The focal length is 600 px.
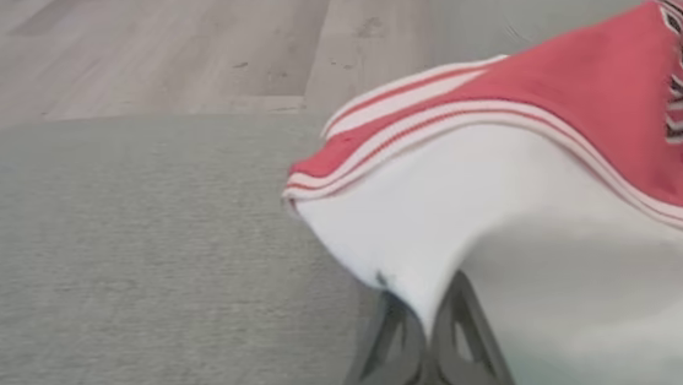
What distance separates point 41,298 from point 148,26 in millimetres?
1411

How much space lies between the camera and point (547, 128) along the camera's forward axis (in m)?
0.14

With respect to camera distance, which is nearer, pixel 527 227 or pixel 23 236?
pixel 527 227

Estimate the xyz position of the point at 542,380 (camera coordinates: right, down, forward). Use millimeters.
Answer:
(39, 37, 111)

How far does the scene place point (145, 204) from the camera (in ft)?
0.89

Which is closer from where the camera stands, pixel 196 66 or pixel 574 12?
pixel 574 12

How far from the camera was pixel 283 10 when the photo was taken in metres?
1.59

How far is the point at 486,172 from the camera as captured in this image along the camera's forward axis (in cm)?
12.5

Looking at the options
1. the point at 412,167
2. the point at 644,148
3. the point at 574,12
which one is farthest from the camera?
the point at 574,12

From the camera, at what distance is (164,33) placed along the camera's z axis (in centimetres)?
148.0

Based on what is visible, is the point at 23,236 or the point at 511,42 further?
the point at 511,42

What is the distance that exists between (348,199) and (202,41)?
1377mm

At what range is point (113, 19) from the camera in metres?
1.57

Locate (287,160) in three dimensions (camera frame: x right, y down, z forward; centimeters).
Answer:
(-2.5, -1.5, 29.6)

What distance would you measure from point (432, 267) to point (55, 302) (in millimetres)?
169

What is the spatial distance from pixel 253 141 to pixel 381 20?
1.28m

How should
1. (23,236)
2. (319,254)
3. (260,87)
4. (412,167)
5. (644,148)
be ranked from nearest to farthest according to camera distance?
(412,167)
(644,148)
(319,254)
(23,236)
(260,87)

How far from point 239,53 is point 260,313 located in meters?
1.23

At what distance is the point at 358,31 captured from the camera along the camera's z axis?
1.45m

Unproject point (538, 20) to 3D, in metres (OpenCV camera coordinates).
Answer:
(0.178, -0.156, 0.533)

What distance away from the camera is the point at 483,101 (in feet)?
0.49

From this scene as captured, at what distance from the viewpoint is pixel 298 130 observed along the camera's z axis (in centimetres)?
32.6

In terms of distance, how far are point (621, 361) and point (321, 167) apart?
0.09 meters
